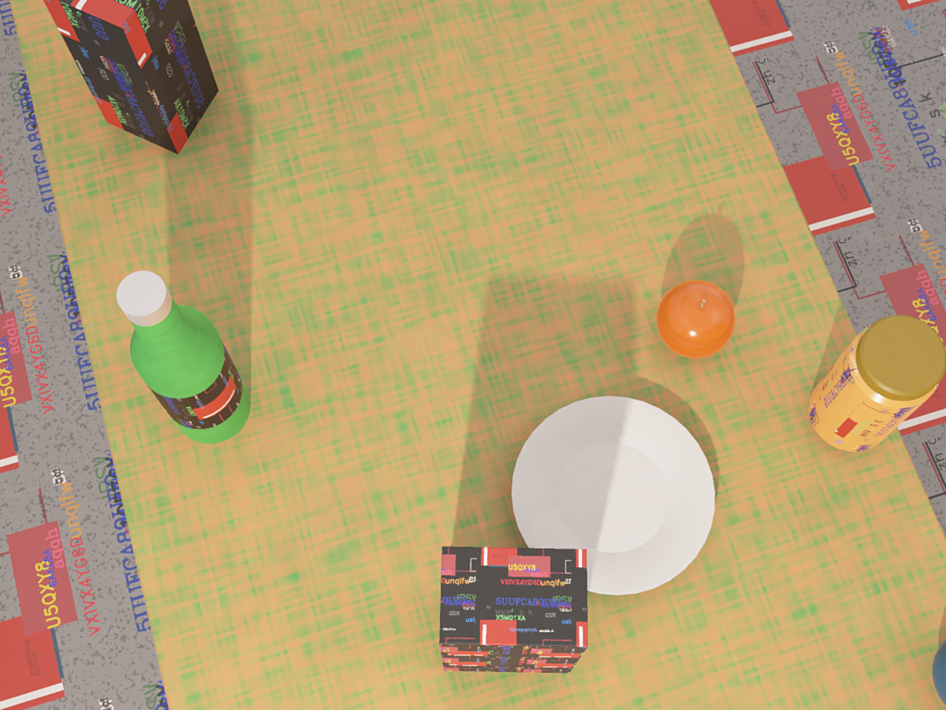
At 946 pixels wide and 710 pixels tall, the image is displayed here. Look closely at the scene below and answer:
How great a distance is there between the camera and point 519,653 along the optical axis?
82.9cm

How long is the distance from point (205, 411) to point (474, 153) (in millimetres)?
326

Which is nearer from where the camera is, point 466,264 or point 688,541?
point 688,541

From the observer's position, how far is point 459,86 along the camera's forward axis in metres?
1.102

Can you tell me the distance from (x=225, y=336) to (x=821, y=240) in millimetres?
1147

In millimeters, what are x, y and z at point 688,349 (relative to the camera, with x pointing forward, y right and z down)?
(984, 165, -4)

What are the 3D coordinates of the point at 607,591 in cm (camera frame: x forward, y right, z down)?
(94.1, 9.8, 17.3)

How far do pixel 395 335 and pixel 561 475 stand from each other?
0.173m

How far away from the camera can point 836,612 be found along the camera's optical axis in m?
0.952

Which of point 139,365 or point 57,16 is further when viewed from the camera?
point 57,16

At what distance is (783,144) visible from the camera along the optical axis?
1.962 metres

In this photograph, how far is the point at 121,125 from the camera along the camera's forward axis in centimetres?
107.7

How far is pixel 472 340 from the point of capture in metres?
1.023

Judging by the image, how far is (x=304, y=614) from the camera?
950 millimetres

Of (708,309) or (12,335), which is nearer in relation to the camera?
(708,309)

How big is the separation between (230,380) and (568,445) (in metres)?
0.260

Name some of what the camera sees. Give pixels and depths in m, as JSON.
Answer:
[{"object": "plate", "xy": [616, 491], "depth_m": 0.978}, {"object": "jar", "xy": [877, 383], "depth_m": 0.868}]

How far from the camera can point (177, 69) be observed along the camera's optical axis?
1011 mm
